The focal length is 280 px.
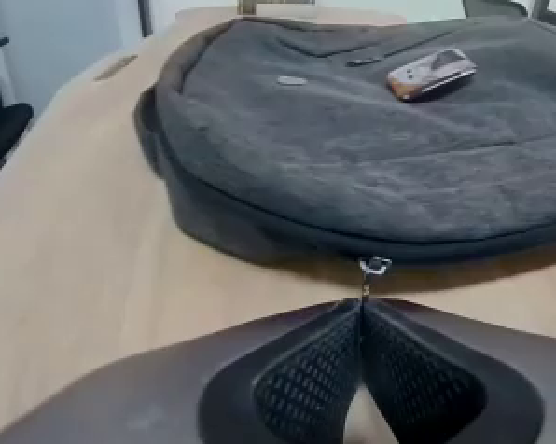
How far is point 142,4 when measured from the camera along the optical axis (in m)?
1.186

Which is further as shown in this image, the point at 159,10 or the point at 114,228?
the point at 159,10

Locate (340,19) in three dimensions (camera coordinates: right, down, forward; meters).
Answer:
(0.145, -0.542, 0.619)

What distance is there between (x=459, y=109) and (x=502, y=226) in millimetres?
106

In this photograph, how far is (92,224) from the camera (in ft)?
0.529

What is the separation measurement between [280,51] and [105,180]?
0.198 metres

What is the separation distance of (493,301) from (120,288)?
0.174 meters

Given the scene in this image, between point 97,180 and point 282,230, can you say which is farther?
point 97,180

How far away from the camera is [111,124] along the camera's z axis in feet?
0.801

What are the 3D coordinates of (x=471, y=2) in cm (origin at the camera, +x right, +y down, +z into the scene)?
(97.4, -114.7, 95.6)

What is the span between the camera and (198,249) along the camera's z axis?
5.78 inches

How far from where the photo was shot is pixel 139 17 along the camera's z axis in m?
1.216

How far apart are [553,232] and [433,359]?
98mm

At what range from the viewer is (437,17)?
1.186m

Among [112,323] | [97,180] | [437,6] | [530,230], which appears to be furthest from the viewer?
[437,6]

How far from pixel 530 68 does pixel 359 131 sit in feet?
0.552

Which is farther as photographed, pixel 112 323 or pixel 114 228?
pixel 114 228

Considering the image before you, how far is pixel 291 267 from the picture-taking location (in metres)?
0.135

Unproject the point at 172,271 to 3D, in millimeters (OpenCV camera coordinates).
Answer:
(-51, 24, 139)

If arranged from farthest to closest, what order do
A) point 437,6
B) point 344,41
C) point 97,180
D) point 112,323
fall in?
point 437,6, point 344,41, point 97,180, point 112,323

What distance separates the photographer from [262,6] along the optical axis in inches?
24.37

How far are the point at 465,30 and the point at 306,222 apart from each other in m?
0.266

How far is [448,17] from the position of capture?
3.852ft
